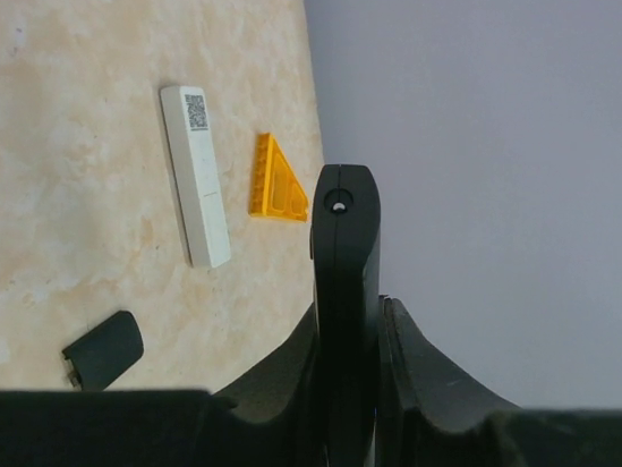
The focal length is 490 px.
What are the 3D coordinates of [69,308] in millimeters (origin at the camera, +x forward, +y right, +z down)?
(311, -146, 46)

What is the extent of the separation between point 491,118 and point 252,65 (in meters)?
0.38

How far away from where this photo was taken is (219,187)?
440 mm

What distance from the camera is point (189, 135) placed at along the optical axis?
403 millimetres

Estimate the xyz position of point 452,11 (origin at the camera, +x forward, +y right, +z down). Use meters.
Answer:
(0.705, 0.208, -0.324)

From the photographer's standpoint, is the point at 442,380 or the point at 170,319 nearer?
the point at 442,380

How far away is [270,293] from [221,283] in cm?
10.7

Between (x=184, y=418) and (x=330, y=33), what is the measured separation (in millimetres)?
801

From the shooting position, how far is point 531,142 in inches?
28.00

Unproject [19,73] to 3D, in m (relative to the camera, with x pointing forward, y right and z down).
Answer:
(0.290, -0.162, -0.089)

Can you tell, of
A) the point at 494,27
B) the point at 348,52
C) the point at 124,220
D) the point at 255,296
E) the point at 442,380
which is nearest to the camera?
the point at 442,380

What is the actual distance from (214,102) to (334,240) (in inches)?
16.31

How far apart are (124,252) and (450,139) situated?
54.8 centimetres

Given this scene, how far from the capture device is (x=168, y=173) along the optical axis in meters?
0.41

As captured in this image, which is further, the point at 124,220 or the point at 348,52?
the point at 348,52

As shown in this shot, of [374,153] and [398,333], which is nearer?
[398,333]

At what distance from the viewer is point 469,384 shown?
0.286ft

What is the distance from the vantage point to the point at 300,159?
680 millimetres

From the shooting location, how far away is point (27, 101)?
0.29m

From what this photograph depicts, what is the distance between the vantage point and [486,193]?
752 mm

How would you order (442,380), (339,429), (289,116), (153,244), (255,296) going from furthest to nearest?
(289,116)
(255,296)
(153,244)
(339,429)
(442,380)

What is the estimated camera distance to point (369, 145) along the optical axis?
2.607ft

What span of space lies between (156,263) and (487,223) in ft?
1.80
